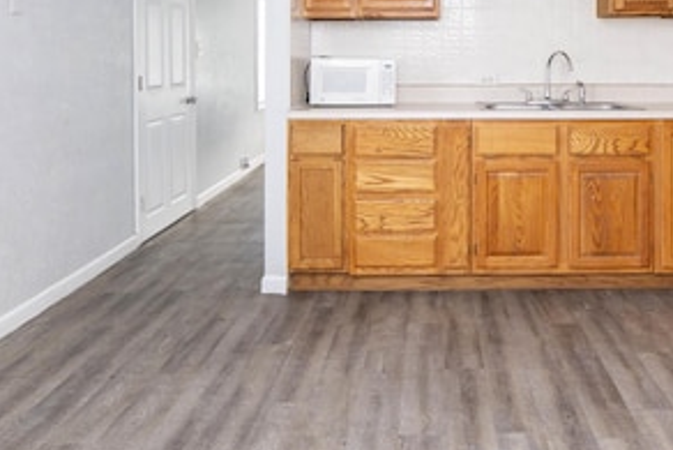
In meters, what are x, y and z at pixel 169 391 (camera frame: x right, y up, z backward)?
(-0.56, -0.56, -3.12)

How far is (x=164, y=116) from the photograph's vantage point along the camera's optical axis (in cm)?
582

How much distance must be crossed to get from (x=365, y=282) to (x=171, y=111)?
2.37 m

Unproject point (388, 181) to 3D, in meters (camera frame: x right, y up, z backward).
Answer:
(0.26, 0.22, -4.12)

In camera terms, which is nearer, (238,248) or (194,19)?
(238,248)

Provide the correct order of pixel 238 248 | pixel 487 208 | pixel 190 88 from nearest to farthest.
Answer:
pixel 487 208 → pixel 238 248 → pixel 190 88

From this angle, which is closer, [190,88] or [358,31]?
[358,31]

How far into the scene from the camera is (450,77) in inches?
183

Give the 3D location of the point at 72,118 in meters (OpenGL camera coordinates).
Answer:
(-1.28, 0.54, -4.36)

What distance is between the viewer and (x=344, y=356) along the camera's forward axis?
3355mm

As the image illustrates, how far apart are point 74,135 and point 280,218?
43.5 inches

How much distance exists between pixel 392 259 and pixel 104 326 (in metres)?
1.32

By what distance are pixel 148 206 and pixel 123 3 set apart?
4.37 feet

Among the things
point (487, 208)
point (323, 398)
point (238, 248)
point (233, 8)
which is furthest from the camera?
point (233, 8)

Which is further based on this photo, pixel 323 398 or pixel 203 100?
pixel 203 100

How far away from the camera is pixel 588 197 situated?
13.0ft

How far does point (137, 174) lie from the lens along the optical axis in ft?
17.4

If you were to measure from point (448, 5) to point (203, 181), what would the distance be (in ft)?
10.2

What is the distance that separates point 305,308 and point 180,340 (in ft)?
2.06

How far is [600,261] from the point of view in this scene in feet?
13.2

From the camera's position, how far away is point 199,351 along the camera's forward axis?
138 inches

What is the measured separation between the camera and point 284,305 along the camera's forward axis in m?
4.11

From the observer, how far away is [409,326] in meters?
3.69
